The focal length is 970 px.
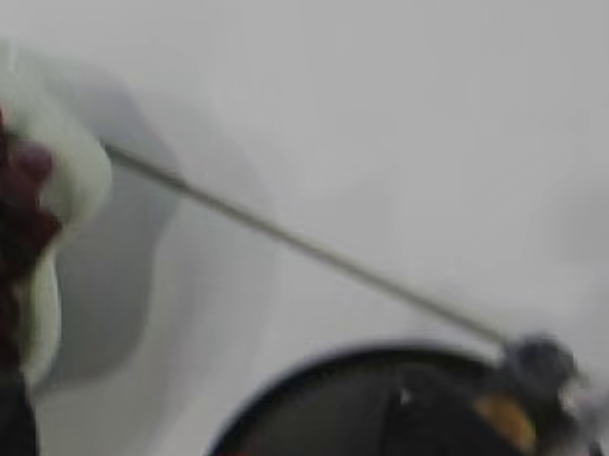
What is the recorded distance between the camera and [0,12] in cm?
49.0

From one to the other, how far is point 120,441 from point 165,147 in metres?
0.133

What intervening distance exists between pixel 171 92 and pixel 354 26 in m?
0.085

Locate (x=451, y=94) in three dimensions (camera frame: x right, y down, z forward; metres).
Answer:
(0.058, -0.053, 0.393)

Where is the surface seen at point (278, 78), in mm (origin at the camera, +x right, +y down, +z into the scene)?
(-11, -65, 418)

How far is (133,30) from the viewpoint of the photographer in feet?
1.503

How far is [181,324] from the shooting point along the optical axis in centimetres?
35.2

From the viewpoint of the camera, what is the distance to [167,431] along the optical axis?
0.328 metres

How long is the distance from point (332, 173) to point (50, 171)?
108 mm

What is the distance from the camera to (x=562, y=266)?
0.338 m

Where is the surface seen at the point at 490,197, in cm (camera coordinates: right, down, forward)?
(6.7, -1.1, 36.0)

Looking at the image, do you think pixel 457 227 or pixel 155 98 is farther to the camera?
pixel 155 98

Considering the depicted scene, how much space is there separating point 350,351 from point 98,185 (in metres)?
0.157

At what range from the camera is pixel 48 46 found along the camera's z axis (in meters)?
0.465

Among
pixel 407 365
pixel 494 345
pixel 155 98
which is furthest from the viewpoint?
pixel 155 98

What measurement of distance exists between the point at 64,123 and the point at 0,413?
266mm

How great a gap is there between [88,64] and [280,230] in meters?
0.146

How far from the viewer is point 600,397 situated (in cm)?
30.8

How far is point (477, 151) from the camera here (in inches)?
14.72

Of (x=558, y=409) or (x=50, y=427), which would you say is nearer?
(x=558, y=409)

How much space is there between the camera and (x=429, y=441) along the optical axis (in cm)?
10.0

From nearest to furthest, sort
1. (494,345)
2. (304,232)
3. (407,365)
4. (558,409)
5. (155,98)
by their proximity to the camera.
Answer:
(558,409) → (407,365) → (494,345) → (304,232) → (155,98)

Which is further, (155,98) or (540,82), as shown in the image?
(155,98)
